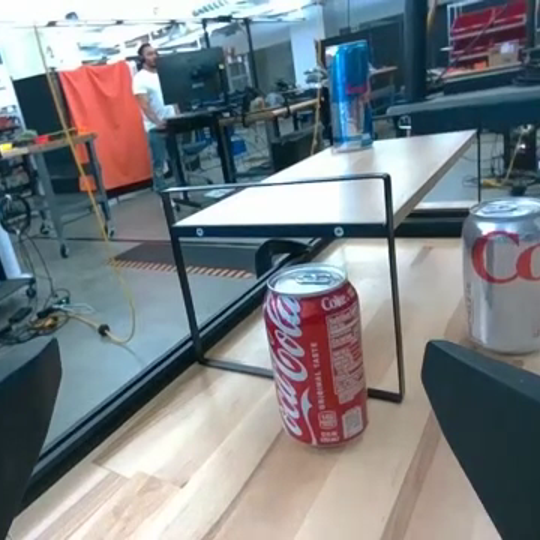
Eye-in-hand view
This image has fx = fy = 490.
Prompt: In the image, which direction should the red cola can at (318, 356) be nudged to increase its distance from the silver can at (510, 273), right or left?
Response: left

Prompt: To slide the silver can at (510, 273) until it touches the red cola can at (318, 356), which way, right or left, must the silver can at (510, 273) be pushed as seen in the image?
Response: left

